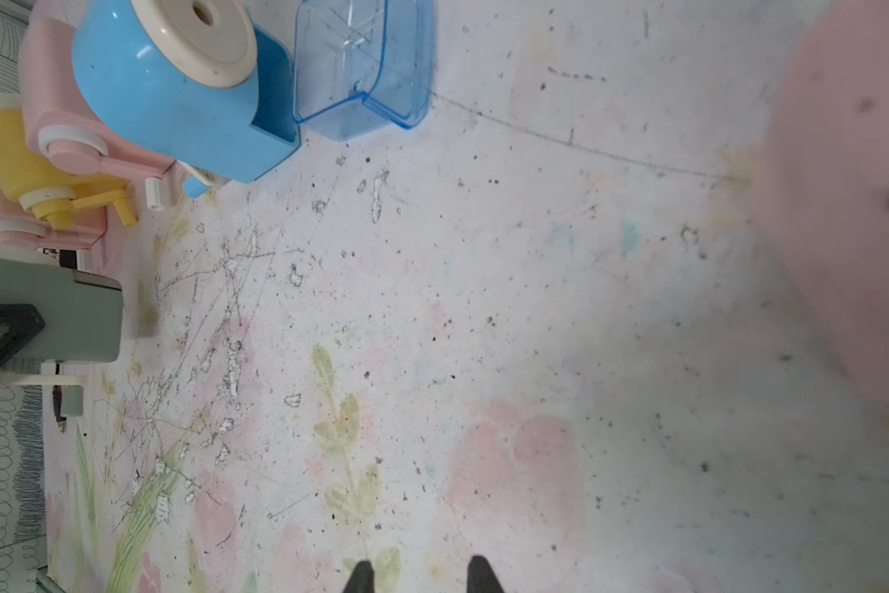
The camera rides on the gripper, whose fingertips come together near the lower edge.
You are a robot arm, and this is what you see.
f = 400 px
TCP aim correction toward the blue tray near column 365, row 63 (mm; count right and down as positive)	-26, -117
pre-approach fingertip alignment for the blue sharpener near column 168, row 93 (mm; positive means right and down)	-105, -103
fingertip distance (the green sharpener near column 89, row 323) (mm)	298
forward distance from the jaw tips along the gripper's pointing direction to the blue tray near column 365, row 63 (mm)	165
